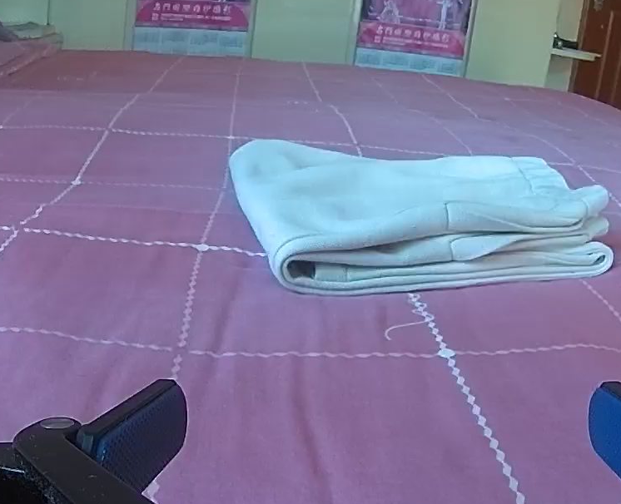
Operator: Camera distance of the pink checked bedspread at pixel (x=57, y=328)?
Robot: 39.8 centimetres.
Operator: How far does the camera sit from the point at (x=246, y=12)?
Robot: 193.6 centimetres.
